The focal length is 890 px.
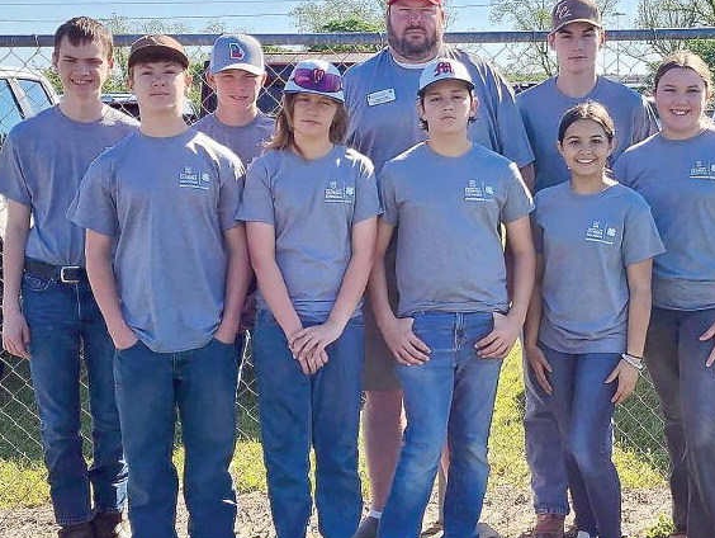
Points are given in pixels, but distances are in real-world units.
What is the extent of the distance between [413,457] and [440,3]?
1932mm

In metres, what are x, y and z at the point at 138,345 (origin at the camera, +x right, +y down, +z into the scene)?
(-0.82, 0.29, 3.36)

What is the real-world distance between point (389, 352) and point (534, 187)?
39.8 inches

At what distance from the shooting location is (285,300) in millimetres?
3325

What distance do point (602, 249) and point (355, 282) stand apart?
0.99 meters

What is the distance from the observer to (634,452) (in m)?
5.20

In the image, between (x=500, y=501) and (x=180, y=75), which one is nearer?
(x=180, y=75)

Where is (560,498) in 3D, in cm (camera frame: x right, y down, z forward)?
(94, 106, 408)

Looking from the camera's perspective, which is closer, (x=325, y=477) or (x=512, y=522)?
(x=325, y=477)

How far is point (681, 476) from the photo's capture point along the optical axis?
3.89 m

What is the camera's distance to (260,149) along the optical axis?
149 inches

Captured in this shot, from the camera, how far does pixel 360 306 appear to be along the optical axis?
3.54 metres

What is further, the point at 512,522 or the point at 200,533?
the point at 512,522

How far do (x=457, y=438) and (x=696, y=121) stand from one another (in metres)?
1.62

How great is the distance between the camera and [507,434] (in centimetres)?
565

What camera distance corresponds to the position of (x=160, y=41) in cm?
342

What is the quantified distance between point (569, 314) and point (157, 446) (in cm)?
170

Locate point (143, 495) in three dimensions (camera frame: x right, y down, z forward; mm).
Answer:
(-821, 870, 3429)

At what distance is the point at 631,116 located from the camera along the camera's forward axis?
401 cm

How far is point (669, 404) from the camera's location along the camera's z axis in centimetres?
381

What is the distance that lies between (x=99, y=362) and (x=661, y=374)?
2401mm
